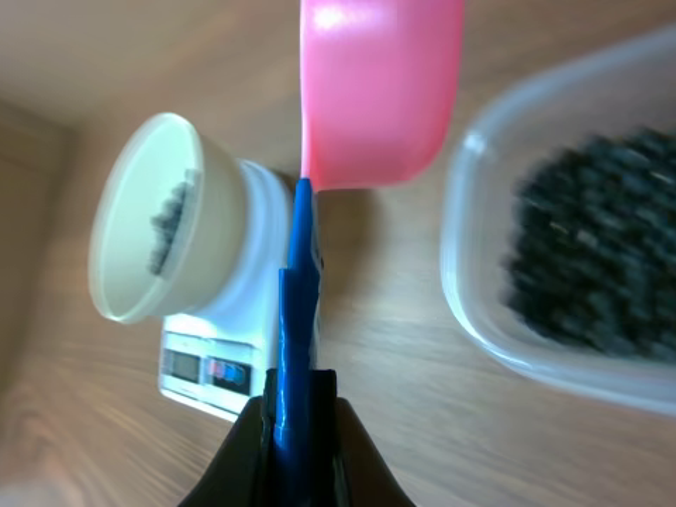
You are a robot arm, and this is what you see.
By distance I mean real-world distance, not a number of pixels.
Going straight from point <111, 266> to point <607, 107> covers 378 millimeters.
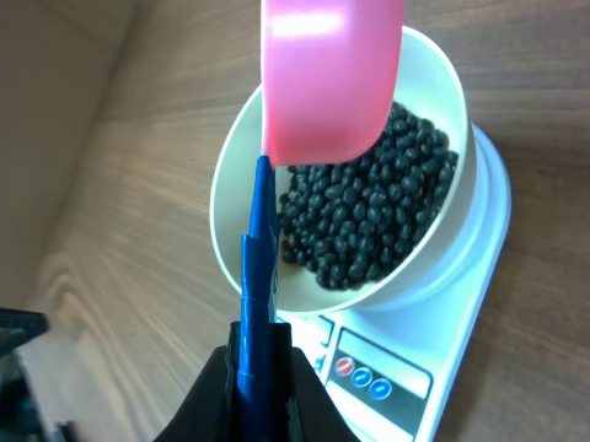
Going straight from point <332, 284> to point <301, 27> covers 180 millimeters.
